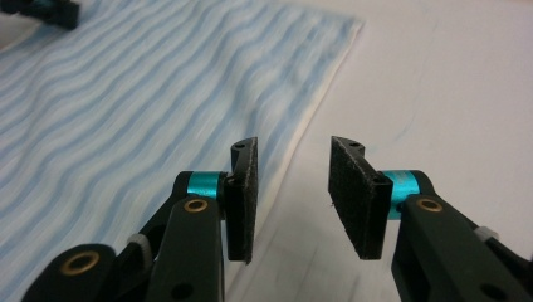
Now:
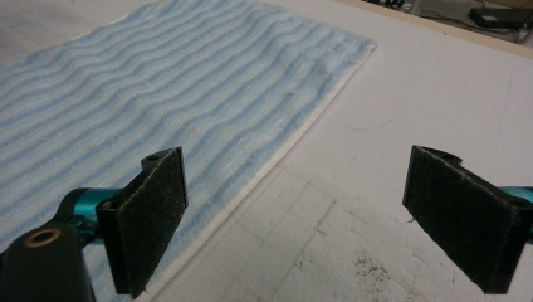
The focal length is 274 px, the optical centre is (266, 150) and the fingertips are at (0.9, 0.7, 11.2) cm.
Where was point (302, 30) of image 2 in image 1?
[265, 17]
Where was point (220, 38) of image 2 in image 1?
[160, 43]
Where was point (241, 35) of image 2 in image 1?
[187, 36]
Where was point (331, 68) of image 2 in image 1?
[305, 72]
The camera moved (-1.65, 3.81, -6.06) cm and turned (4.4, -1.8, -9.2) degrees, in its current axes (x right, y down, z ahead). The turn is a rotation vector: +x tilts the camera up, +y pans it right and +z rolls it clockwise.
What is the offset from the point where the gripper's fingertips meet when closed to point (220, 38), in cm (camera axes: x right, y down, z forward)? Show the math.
In image 1: (160, 43)
Lens distortion: small
With the camera's turn undone = (160, 43) rotated by (-4.4, 1.8, 9.2) degrees = (189, 53)
Disparity in x = 189 − 220 = -31 px
Pixels from centre = 189 − 266 = -77 px
Depth = (focal length × move right − pixels from centre × move ahead) / disparity = (274 × (-1.65) − (-77) × (-6.06)) / (-31) = (-452.1 − 466.62) / (-31) = -918.72 / (-31) = 29.6 cm
Right of the camera = (x − centre x) × depth / focal length = (220 − 266) × 29.6 / 274 = -5.0 cm
Down from the camera = (y − centre y) × depth / focal length = (38 − 150) × 29.6 / 274 = -12.1 cm
From the fingertips = (right, down, depth) − fingertips = (-5.0, -12.1, 29.6) − (0.9, 0.7, 11.2) = (-5.9, -12.8, 18.4) cm
Is that point where the fingertips would close? no
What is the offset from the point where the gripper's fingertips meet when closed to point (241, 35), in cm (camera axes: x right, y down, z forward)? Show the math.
In image 1: (187, 36)
Lens distortion: small
With the camera's turn undone = (187, 36) rotated by (-4.4, 1.8, 9.2) degrees = (215, 51)
Disparity in x = 215 − 241 = -26 px
Pixels from centre = 215 − 266 = -51 px
Depth = (focal length × move right − pixels from centre × move ahead) / disparity = (274 × (-1.65) − (-51) × (-6.06)) / (-26) = (-452.1 − 309.06) / (-26) = -761.16 / (-26) = 29.3 cm
Right of the camera = (x − centre x) × depth / focal length = (241 − 266) × 29.3 / 274 = -2.7 cm
Down from the camera = (y − centre y) × depth / focal length = (35 − 150) × 29.3 / 274 = -12.3 cm
From the fingertips = (right, down, depth) − fingertips = (-2.7, -12.3, 29.3) − (0.9, 0.7, 11.2) = (-3.6, -13.0, 18.1) cm
Is that point where the fingertips would close? no
